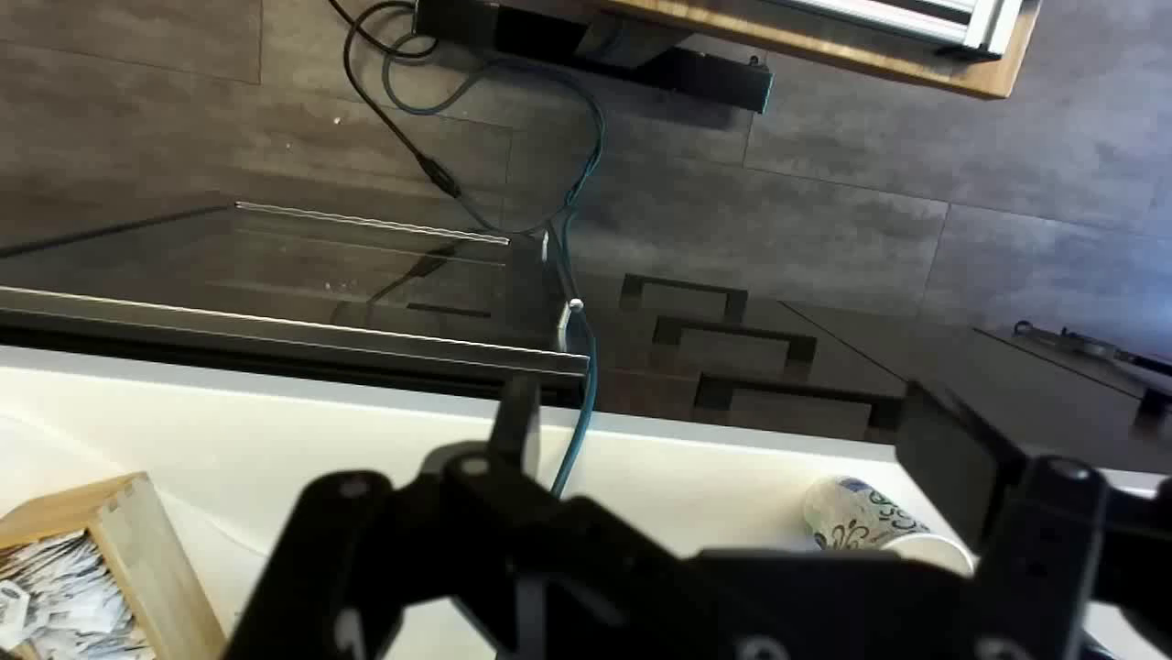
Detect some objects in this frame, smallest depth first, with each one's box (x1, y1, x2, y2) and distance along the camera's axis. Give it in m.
1. wooden box: [0, 473, 225, 660], 0.465 m
2. white patterned mug: [802, 477, 974, 577], 0.502 m

